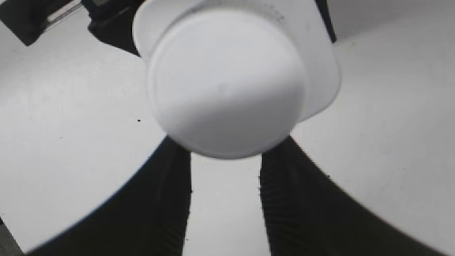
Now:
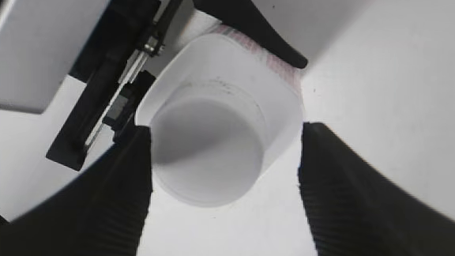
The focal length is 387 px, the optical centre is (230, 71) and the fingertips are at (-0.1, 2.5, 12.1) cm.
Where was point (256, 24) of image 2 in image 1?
out of view
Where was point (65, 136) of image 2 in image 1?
out of view
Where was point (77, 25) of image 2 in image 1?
out of view
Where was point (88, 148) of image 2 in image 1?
[48, 25]
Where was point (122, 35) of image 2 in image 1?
out of view
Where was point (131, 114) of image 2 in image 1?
[127, 7]
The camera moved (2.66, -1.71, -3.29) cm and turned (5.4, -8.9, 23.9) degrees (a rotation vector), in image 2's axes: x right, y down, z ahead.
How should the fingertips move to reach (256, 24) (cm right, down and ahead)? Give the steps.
Same point in image 1: out of view, so can't triangulate
Estimated depth ~ 18.3 cm
Right of the camera = (x - centre x) * depth / focal length = (256 - 230) * 18.3 / 387 = 1.2 cm
Down from the camera = (y - centre y) * depth / focal length = (24 - 71) * 18.3 / 387 = -2.2 cm
Offset = (right, down, depth) - fingertips = (1.2, -2.2, 18.3) - (-0.1, 2.5, 12.1) = (1.3, -4.7, 6.2) cm
Between the fingers? no
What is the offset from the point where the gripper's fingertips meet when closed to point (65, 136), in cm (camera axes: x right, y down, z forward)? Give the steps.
Same point in image 1: out of view, so can't triangulate
Estimated depth ~ 19.2 cm
Right of the camera = (x - centre x) * depth / focal length = (65 - 230) * 19.2 / 387 = -8.2 cm
Down from the camera = (y - centre y) * depth / focal length = (136 - 71) * 19.2 / 387 = 3.2 cm
Offset = (right, down, depth) - fingertips = (-8.2, 3.2, 19.2) - (-0.1, 2.5, 12.1) = (-8.1, 0.7, 7.1) cm
Between the fingers? no
